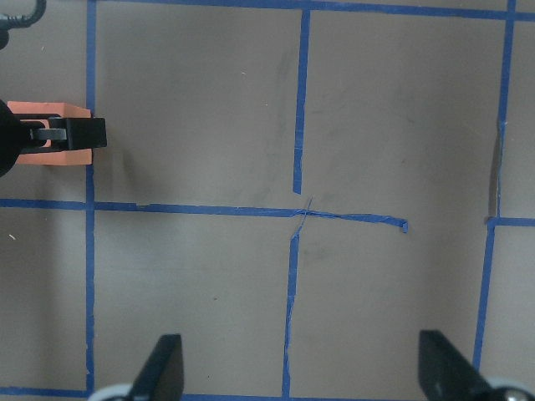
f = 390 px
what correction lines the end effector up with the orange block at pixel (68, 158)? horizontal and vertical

22.0 centimeters left and 7.7 centimeters up

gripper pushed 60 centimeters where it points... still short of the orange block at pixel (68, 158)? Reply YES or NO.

NO

